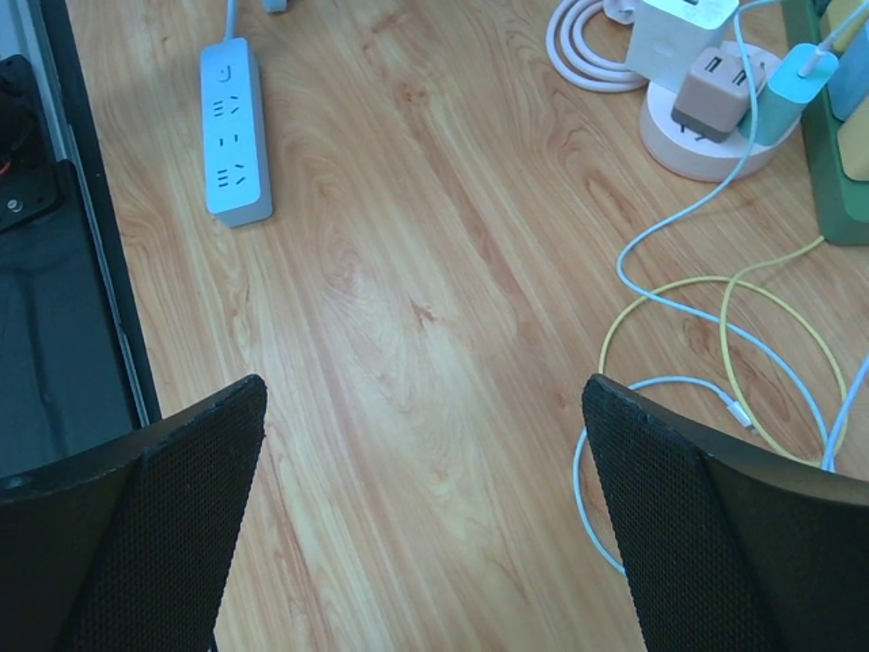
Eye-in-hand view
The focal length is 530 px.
Moving sideways at a steady speed, the light blue plug located at (846, 88) would exit the picture slowest by heading which way, right or left?
=> Left
If the light blue plug located at (846, 88) were pushed sideways toward the image's nearest edge, would it go left or right?
=> Right
If this picture were projected onto a screen, which side would the teal plug located at (789, 91) be on for the audience in front: left or right?
=> Right
